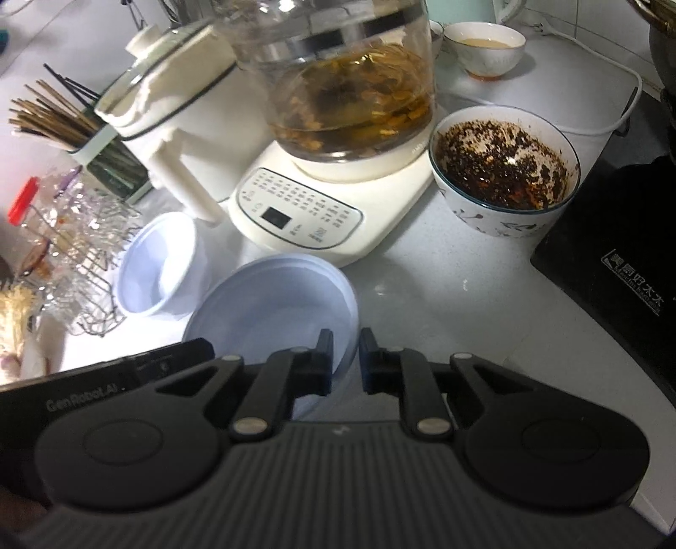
Looking at this photo, what's the depth of the patterned bowl at x=503, y=169? -> Looks like 25.6 centimeters.
dist the spot at pixel x=544, y=195 to the patterned bowl at x=503, y=169? -> I'd say 4.8 centimeters.
From where this photo was taken, how far away is the spot at pixel x=205, y=482? -> 4.0 centimeters, roughly.
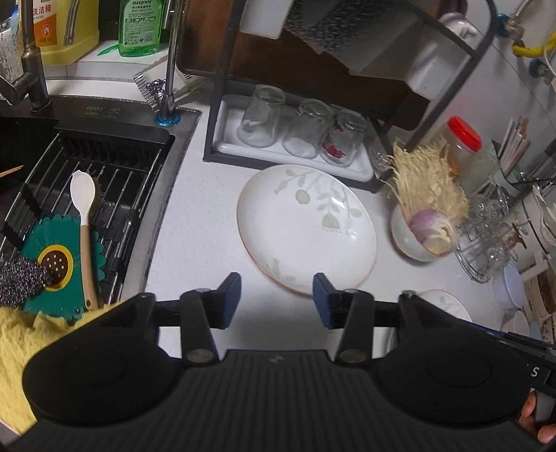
Looking at this photo, what's the depth of the small bowl at x=414, y=243? -> Looks like 32.0 centimeters.
dist the black dish rack at x=288, y=153 to the spot at pixel x=326, y=346? -> I'd say 29.3 centimeters.
From where this photo was taken, how far away is the spot at pixel x=326, y=346? -> 26.6 centimeters, roughly.
